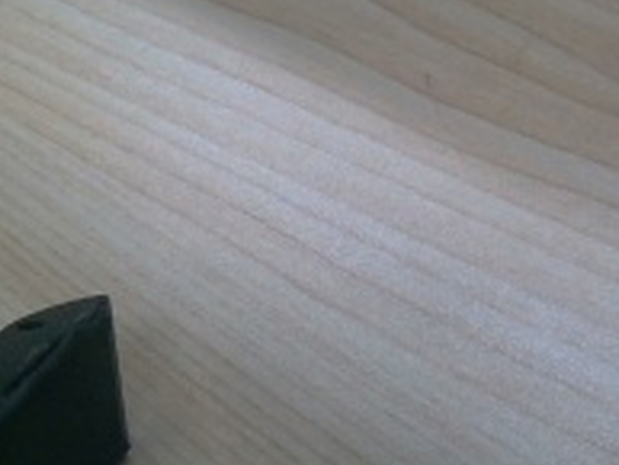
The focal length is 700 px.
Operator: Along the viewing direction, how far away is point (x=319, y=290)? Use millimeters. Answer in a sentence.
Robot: The distance from the camera to point (x=319, y=290) is 110 millimeters.
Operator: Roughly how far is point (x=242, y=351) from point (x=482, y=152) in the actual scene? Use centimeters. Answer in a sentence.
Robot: The segment joining point (x=242, y=351) and point (x=482, y=152) has a length of 5.4 centimeters.
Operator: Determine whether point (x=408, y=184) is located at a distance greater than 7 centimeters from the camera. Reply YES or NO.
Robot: YES
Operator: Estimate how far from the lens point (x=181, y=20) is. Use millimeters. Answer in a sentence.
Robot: Seen from the camera, point (x=181, y=20) lies at a depth of 143 millimeters.
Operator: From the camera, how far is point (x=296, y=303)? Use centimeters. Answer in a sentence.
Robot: The camera sees point (x=296, y=303) at a depth of 10.9 centimeters.
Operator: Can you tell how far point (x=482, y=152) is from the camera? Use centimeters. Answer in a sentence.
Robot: Point (x=482, y=152) sits 12.1 centimeters from the camera.
